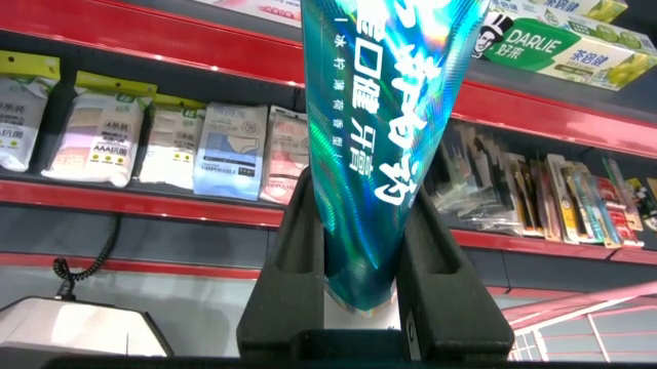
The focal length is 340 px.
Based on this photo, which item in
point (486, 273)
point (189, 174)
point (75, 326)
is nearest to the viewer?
point (189, 174)

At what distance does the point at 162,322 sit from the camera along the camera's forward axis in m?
0.952

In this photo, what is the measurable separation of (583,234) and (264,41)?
3.035 feet

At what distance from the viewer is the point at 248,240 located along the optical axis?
103.9 cm

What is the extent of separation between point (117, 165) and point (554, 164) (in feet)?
3.455

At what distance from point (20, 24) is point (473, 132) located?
2.880 feet

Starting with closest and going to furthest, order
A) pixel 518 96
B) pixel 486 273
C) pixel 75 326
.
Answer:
pixel 518 96, pixel 75 326, pixel 486 273

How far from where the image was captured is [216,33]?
0.920 ft

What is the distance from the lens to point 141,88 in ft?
2.284

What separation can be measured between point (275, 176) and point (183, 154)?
18.3cm

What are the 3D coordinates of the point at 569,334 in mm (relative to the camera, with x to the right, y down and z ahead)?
(964, 560, 1281)

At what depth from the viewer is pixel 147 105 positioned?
2.246ft

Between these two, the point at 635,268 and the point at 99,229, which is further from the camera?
the point at 635,268

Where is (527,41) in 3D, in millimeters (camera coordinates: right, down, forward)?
(212, -153, 336)

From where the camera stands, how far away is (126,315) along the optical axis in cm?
82.9

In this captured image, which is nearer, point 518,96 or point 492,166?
point 518,96

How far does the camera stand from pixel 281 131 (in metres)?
0.708

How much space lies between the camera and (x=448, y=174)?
0.756m

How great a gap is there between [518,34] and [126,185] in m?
0.636

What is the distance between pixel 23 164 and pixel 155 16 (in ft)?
1.568

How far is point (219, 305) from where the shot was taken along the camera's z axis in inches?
39.11

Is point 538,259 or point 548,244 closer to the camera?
point 548,244

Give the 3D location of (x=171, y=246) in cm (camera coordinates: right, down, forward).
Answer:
(-43.4, 16.6, 97.9)
